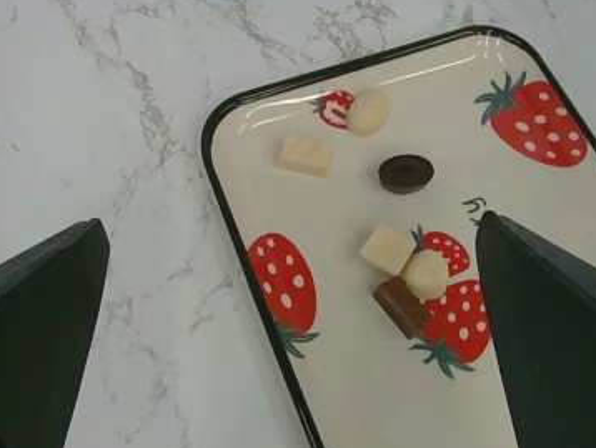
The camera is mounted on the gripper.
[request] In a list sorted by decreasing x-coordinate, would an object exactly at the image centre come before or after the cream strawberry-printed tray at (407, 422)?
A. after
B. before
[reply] A
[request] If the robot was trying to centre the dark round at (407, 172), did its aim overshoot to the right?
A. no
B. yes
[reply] A
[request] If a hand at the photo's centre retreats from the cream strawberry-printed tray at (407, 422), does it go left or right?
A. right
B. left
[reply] B
